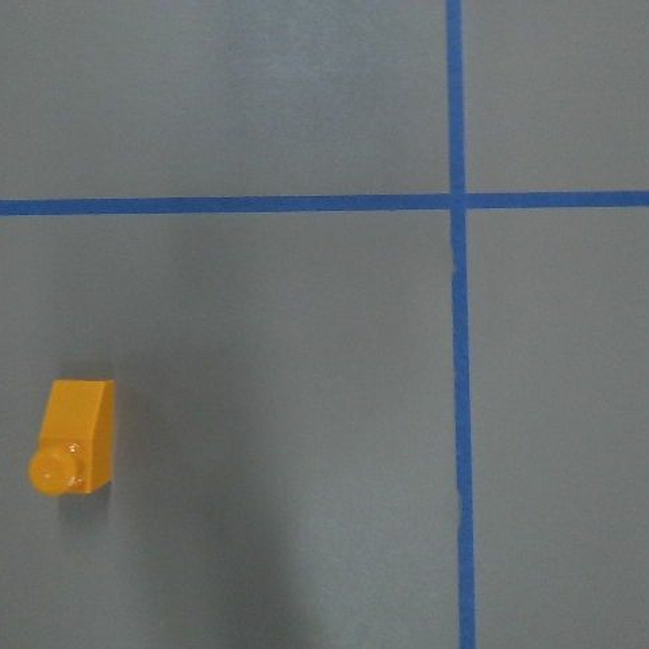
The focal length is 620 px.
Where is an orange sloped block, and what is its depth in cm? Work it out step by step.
Location: (72, 463)
Edges: (39, 436), (112, 439)
Span in the image = sqrt((112 - 39)**2 + (439 - 436)**2) = 73 px
Actual span ~ 4.3 cm
Distance from the camera = focal length * actual span / span in the image = 620 * 4.3 / 73 = 36.5 cm
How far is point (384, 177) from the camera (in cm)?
39.7
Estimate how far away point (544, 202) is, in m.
0.396
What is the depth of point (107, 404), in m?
0.384
